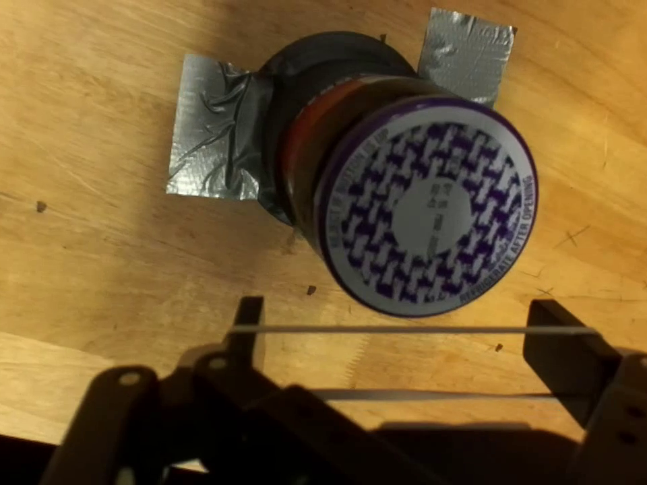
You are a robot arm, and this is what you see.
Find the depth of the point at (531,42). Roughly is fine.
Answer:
10 inches
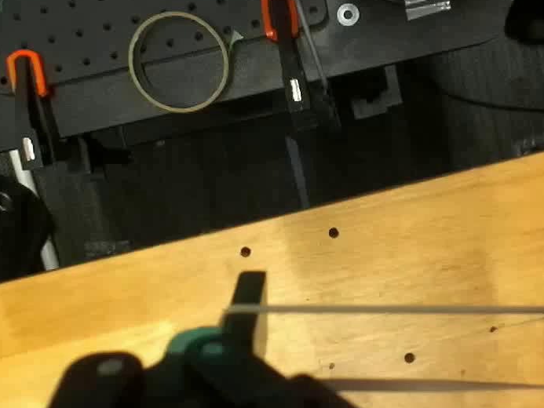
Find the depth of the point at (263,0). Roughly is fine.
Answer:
20 inches
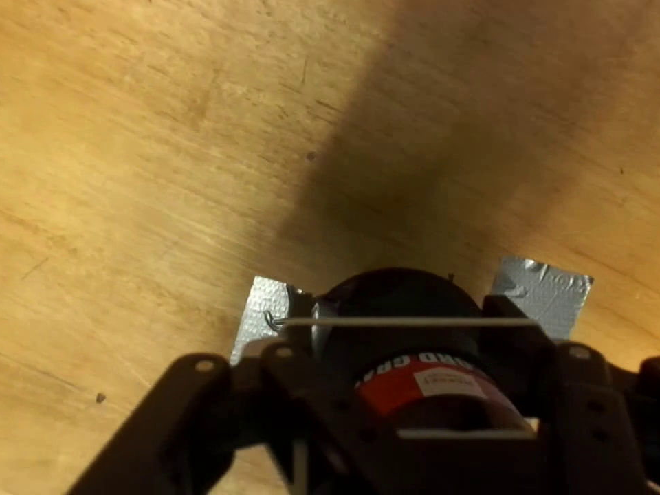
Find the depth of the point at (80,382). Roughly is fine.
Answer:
10 inches
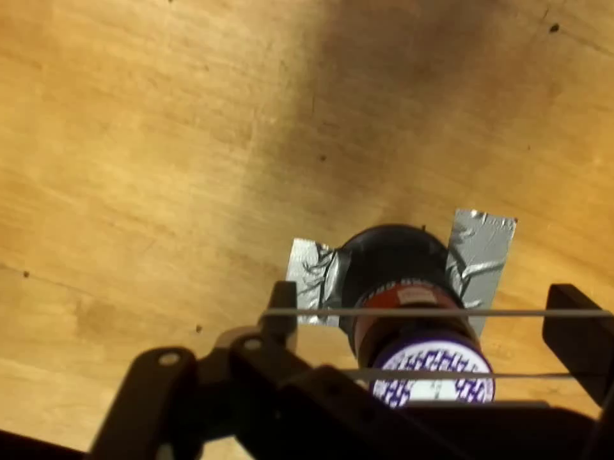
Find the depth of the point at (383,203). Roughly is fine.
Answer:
13 inches
